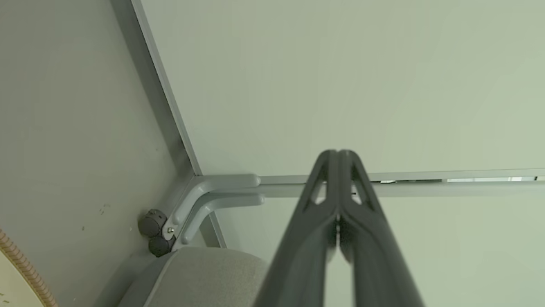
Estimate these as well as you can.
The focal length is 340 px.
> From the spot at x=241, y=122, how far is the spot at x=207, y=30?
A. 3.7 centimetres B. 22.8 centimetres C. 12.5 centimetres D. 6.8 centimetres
B
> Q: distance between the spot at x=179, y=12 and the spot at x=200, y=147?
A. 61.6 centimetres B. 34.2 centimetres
B
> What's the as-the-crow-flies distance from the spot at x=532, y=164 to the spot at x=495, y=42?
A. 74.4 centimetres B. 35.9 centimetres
B
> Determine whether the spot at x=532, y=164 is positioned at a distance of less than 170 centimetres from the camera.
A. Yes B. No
A
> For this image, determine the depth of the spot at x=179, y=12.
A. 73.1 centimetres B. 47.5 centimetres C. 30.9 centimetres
A
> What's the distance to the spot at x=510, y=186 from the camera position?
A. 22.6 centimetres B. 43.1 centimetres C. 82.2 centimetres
C
